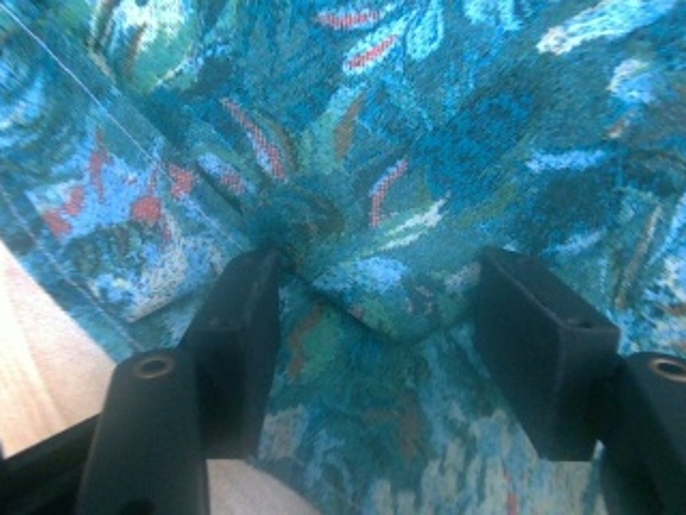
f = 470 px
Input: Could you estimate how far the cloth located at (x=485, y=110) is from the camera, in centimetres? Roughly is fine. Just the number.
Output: 9
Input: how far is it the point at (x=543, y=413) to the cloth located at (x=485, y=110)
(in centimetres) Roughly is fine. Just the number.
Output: 6
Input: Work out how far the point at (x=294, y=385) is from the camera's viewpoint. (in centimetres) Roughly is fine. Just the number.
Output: 10
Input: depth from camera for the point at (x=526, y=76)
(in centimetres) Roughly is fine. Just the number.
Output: 9
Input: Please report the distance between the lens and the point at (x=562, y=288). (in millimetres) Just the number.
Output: 81
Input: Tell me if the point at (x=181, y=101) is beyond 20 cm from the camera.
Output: no
